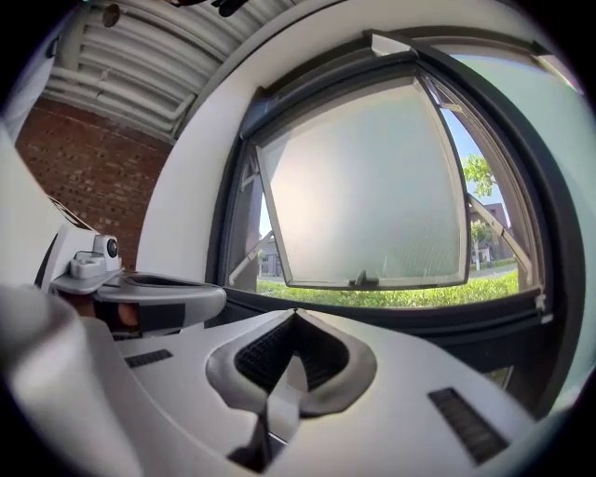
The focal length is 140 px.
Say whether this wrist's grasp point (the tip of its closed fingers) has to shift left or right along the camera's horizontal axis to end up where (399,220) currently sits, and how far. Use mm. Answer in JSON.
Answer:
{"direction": "right", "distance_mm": 374}

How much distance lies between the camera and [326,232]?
0.597 metres

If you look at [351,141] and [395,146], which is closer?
[395,146]

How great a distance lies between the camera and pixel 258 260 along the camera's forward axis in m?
0.639

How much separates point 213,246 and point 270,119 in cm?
60.6

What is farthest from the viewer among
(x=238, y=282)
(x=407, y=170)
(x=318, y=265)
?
(x=318, y=265)

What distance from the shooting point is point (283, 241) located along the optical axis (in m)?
0.732

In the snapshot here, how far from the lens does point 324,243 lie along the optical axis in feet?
2.010

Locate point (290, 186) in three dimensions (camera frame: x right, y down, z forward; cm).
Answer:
(-3.2, -25.3, 64.8)

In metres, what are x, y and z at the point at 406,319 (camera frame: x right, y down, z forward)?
(0.179, 0.130, 0.178)

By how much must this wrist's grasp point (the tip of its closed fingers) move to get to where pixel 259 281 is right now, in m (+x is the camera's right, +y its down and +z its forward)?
(-0.167, 0.142, 0.523)

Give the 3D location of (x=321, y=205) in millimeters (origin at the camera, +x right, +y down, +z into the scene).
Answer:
(106, -146, 585)

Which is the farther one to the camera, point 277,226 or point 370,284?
point 277,226

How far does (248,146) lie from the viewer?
61.5 cm

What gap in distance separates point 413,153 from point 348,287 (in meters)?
0.564

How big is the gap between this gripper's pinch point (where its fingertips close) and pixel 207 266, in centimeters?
49.7

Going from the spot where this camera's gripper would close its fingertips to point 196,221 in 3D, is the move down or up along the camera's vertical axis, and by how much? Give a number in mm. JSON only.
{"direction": "up", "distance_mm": 124}

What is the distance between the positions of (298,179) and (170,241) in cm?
57.0

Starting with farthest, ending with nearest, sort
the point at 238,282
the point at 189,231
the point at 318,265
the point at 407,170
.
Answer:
the point at 318,265 > the point at 238,282 > the point at 189,231 > the point at 407,170

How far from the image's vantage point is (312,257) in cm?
65.8

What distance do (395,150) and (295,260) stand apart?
0.639 metres

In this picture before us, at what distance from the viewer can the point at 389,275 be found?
1.588ft

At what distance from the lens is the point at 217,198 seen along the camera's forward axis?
549mm

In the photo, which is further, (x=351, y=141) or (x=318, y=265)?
(x=318, y=265)

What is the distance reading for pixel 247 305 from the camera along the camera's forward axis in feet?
1.239

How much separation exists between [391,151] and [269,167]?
1.852ft

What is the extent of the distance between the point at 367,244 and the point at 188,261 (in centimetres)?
67.0
